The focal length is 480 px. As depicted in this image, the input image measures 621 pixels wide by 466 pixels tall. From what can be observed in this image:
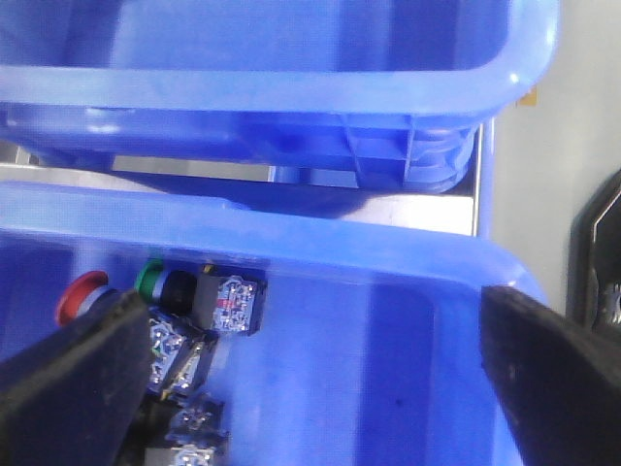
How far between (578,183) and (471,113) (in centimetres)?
92.2

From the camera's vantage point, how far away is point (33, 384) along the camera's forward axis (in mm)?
68

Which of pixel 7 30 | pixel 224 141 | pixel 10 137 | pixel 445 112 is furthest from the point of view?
pixel 7 30

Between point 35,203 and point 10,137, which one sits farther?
point 10,137

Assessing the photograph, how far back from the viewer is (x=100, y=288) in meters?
0.293

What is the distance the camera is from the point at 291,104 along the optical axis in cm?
17.3

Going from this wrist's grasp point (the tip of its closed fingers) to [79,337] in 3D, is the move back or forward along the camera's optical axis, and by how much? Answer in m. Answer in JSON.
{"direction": "back", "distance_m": 0.036}

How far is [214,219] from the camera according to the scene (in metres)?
0.175

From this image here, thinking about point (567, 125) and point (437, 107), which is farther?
point (567, 125)

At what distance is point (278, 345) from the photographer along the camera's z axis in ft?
1.039

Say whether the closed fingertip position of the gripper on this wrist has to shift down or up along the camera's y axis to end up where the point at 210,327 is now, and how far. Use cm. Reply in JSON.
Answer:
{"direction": "down", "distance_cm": 3.8}

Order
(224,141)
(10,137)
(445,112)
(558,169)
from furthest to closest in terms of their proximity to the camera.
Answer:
(558,169), (10,137), (224,141), (445,112)

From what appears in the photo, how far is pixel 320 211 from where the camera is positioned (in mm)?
319

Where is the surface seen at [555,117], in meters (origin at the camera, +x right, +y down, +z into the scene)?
(0.498, -0.195, 0.983)

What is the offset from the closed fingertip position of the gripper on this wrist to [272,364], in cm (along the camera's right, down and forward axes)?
(-2.5, 6.6, 19.8)

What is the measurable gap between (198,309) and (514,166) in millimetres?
863

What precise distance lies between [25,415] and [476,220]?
279 mm

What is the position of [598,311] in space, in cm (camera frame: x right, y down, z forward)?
(52.3, 17.8, 88.1)

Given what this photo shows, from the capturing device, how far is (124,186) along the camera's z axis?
13.64 inches

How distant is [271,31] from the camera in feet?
1.155

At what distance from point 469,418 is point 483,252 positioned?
104mm

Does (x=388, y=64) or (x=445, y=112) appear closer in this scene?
(x=445, y=112)

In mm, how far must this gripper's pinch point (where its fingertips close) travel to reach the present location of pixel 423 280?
64

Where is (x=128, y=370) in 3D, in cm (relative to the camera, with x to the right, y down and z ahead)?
(-3.3, 2.8, 8.7)

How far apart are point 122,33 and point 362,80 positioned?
10.91 inches

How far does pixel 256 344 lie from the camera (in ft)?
1.034

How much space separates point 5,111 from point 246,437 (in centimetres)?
22.8
